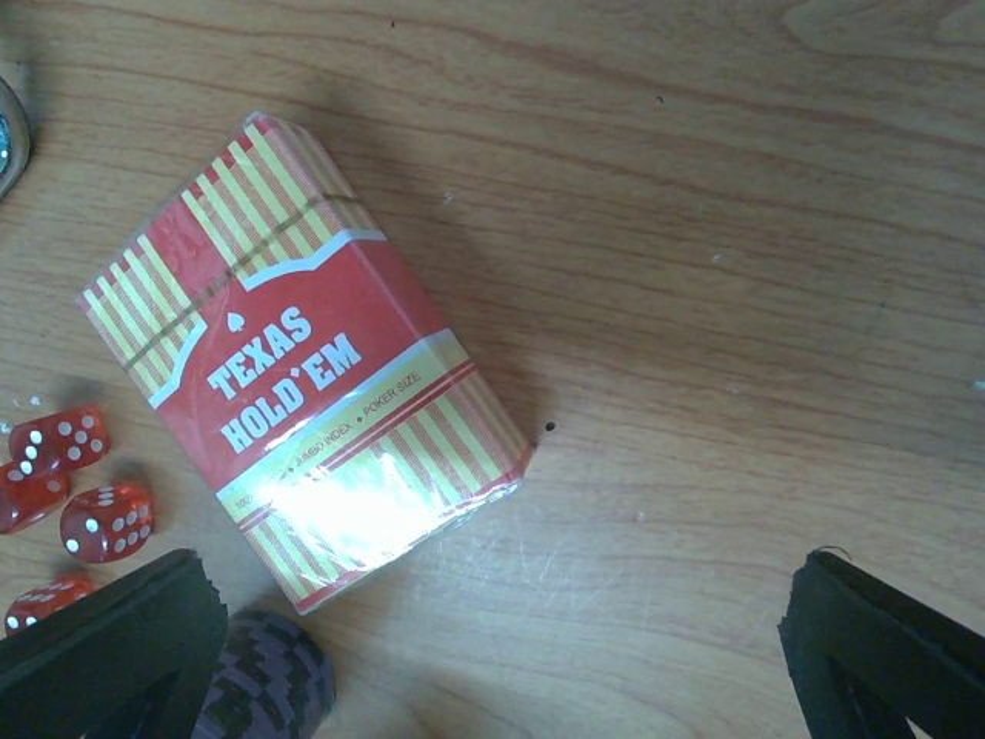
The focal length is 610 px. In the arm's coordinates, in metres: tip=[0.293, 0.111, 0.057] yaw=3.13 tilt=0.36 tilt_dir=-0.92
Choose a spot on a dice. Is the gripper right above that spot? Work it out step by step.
Dice: at (63, 442)
Going straight down, the gripper lands at: (546, 480)
Offset right in the picture ≈ -0.124 m
Offset up in the picture ≈ 0.004 m
Picture right, in the arm's axes = (cos(yaw), sin(yaw)) = (cos(3.13), sin(3.13)) = (-1.000, 0.012)
Picture up, in the arm's axes = (-sin(yaw), cos(yaw)) = (-0.012, -1.000)
Move = offset right · picture right + offset up · picture up = -0.124 · (-1.000, 0.012) + 0.004 · (-0.012, -1.000) = (0.124, -0.005) m
Target = tip + move = (0.293, 0.111) + (0.124, -0.005) = (0.417, 0.106) m
Distance to move = √(0.124² + (-0.005)²) = 0.124 m
Lined up (within 0.02 m)? 0.124 ≥ 0.02, so no
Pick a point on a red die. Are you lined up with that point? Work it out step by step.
Red die: at (108, 522)
Going straight down, the gripper lands at: (546, 480)
Offset right in the picture ≈ -0.112 m
Offset up in the picture ≈ -0.017 m
Picture right, in the arm's axes = (cos(yaw), sin(yaw)) = (cos(3.13), sin(3.13)) = (-1.000, 0.012)
Picture up, in the arm's axes = (-sin(yaw), cos(yaw)) = (-0.012, -1.000)
Move = offset right · picture right + offset up · picture up = -0.112 · (-1.000, 0.012) + (-0.017) · (-0.012, -1.000) = (0.112, 0.016) m
Target = tip + move = (0.293, 0.111) + (0.112, 0.016) = (0.405, 0.127) m
Distance to move = √(0.112² + 0.016²) = 0.113 m
Lined up (within 0.02 m)? 0.113 ≥ 0.02, so no
